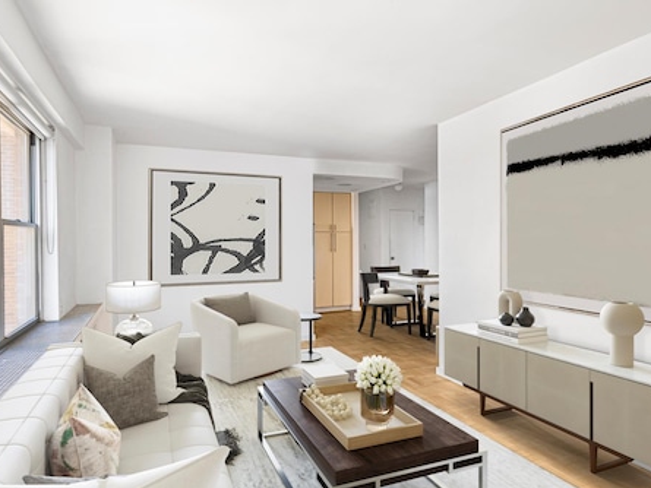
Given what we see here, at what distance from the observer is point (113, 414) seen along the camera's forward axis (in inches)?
75.6

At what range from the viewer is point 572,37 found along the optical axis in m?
2.54

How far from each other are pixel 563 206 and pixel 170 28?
2.67 metres

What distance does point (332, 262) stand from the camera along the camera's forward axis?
808cm

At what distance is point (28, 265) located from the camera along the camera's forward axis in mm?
3200

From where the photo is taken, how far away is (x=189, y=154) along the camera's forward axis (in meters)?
5.20

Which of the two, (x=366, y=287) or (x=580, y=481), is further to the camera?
(x=366, y=287)

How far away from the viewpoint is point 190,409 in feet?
7.03

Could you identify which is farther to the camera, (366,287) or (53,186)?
(366,287)

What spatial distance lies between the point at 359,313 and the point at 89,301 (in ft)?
15.6

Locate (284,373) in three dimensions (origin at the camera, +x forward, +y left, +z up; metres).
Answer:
(4.10, 0.40, -1.26)

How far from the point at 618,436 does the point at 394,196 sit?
6737 mm

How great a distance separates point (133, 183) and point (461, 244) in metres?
3.65

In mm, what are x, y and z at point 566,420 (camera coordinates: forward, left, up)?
(2486, -1380, -1016)

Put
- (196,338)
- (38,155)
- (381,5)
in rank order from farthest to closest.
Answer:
1. (38,155)
2. (196,338)
3. (381,5)

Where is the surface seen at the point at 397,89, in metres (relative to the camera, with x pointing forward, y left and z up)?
(3.34, -0.53, 1.16)

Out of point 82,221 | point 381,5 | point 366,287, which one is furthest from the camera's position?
point 366,287

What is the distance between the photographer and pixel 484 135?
369 cm

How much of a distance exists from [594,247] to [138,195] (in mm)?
4464

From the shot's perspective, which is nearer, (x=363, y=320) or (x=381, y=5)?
(x=381, y=5)

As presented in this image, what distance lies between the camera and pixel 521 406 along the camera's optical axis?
278 cm

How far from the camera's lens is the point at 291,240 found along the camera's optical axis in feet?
18.8

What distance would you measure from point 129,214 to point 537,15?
431 centimetres
